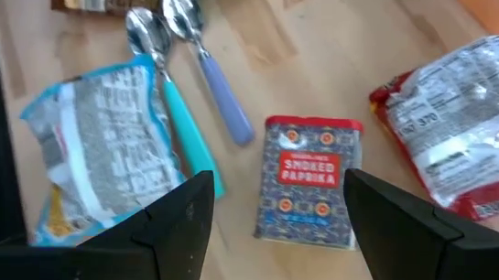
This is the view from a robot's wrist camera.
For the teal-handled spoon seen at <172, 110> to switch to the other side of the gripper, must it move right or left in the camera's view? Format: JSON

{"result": "right"}

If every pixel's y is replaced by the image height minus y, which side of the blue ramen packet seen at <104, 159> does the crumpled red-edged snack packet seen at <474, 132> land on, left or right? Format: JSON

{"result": "right"}

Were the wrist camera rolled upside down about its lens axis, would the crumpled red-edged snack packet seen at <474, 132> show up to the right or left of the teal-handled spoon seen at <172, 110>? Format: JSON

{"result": "left"}

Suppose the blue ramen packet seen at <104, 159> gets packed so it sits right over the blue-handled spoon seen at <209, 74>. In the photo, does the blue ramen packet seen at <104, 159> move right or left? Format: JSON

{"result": "right"}

